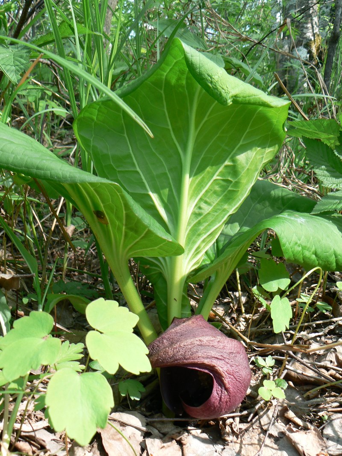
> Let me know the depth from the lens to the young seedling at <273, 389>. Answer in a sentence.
Relative to the camera, the young seedling at <273, 389> sits at a depth of 470 millimeters.
